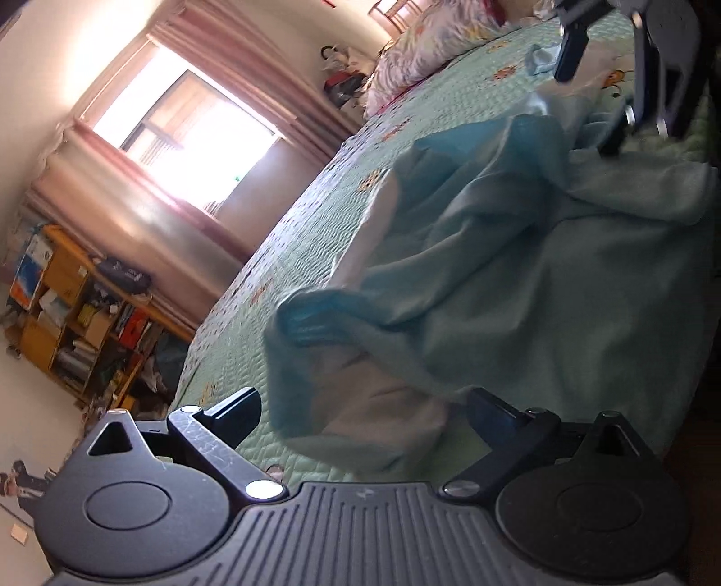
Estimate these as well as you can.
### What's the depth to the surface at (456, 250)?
0.18 m

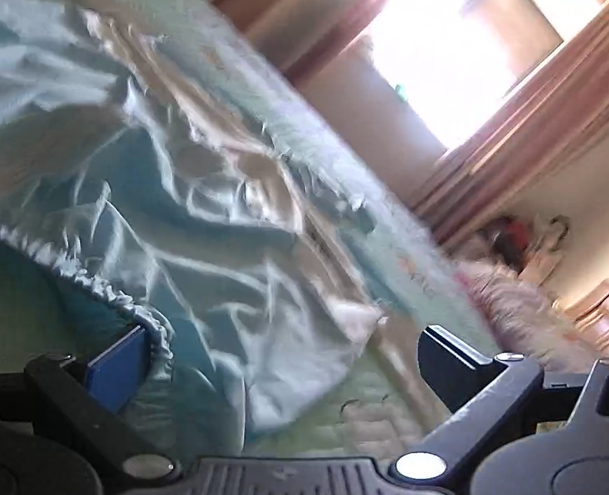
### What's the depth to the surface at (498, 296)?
1.57 m

